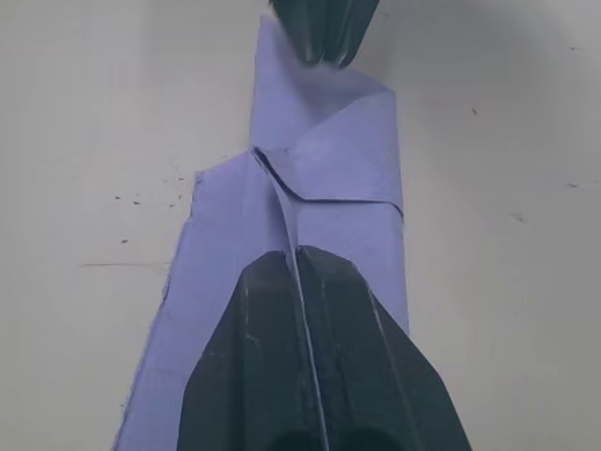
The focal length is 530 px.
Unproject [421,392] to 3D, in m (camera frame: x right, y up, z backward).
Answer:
(0.015, -0.020, -0.067)

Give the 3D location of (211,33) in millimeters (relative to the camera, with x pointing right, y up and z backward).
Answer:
(-27, 58, -155)

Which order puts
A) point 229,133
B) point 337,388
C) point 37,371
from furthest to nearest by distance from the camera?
point 229,133 → point 37,371 → point 337,388

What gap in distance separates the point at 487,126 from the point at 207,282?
0.083 metres

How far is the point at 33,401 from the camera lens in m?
0.088

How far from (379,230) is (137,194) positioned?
54 millimetres

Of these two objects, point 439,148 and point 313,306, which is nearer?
point 313,306

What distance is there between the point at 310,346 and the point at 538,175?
0.085 m

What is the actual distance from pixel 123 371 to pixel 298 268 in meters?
0.037

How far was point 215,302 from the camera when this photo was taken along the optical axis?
3.94 inches

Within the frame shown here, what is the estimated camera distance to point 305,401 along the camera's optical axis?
6.3 centimetres

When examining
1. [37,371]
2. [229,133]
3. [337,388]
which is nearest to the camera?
[337,388]

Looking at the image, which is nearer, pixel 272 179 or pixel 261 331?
pixel 261 331

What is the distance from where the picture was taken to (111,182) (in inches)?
4.69

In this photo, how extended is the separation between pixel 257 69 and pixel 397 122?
40 mm

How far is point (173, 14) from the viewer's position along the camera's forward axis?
0.159m

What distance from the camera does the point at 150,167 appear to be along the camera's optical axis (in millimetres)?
123

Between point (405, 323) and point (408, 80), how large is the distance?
73 mm

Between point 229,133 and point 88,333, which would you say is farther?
point 229,133

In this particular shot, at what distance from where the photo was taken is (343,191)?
11.7 cm

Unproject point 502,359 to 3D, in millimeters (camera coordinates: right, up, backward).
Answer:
(37, -24, -101)

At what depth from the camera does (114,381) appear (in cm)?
9.2

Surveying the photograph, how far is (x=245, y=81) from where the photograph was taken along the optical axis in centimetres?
14.4
